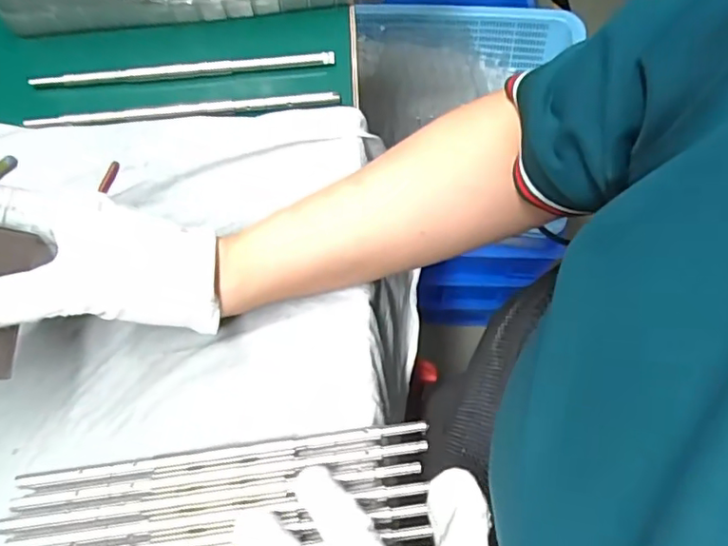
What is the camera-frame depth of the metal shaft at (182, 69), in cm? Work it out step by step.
Edge pixels: (28, 84), (334, 57)
Actual span parallel to the image plane ≈ 21.6 cm
Apparent span = √((334 − 28)² + (84 − 57)²) = 307 px
Focal length ≈ 590 px
Distance from the camera = focal length × actual span ÷ apparent span = 590 × 21.6 ÷ 307 = 41.5 cm
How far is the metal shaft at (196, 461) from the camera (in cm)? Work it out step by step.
Edge pixels: (15, 482), (424, 431)
Actual span parallel to the image plane ≈ 21.5 cm
Apparent span = √((424 − 15)² + (482 − 431)²) = 412 px
Distance from the camera = focal length × actual span ÷ apparent span = 590 × 21.5 ÷ 412 = 30.8 cm
